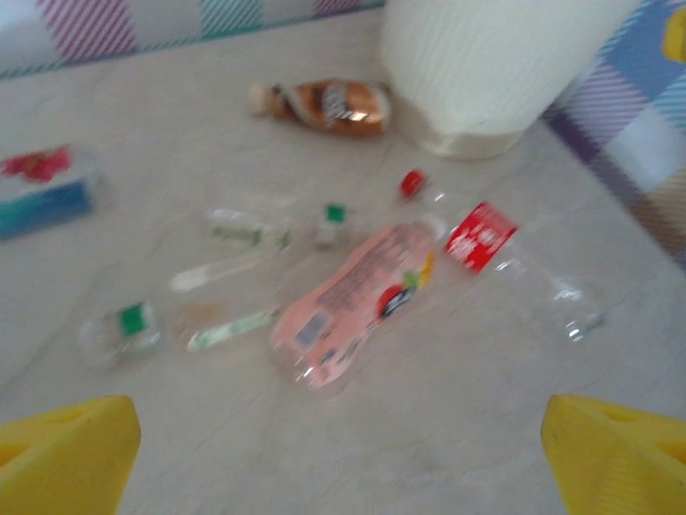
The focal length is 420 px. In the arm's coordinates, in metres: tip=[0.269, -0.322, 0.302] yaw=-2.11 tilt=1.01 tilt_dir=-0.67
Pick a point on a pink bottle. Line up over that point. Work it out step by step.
Pink bottle: pixel (319, 333)
Spot straight below the gripper: (264, 483)
Gap right in the image ≈ 0.031 m
Gap up in the image ≈ 0.101 m
Image right, in the arm's axes = (cos(yaw), sin(yaw)) = (cos(-2.11), sin(-2.11)) = (-0.513, -0.858)
Image up, in the arm's axes = (-sin(yaw), cos(yaw)) = (0.858, -0.513)
Move = gap right × image right + gap up × image up = 0.031 × (-0.513, -0.858) + 0.101 × (0.858, -0.513) = (0.071, -0.078) m
New position = tip + move = (0.269, -0.322) + (0.071, -0.078) = (0.340, -0.400) m
Length of the move = √(0.071² + (-0.078)²) = 0.105 m
Lined up to begin with (within 0.02 m)? 0.105 ≥ 0.02, so no
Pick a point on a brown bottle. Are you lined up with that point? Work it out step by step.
Brown bottle: pixel (348, 107)
Spot straight below the gripper: (264, 483)
Gap right in the image ≈ 0.059 m
Gap up in the image ≈ 0.369 m
Image right, in the arm's axes = (cos(yaw), sin(yaw)) = (cos(-2.11), sin(-2.11)) = (-0.513, -0.858)
Image up, in the arm's axes = (-sin(yaw), cos(yaw)) = (0.858, -0.513)
Move = gap right × image right + gap up × image up = 0.059 × (-0.513, -0.858) + 0.369 × (0.858, -0.513) = (0.286, -0.240) m
New position = tip + move = (0.269, -0.322) + (0.286, -0.240) = (0.555, -0.562) m
Length of the move = √(0.286² + (-0.240)²) = 0.373 m
Lined up (within 0.02 m)? 0.373 ≥ 0.02, so no
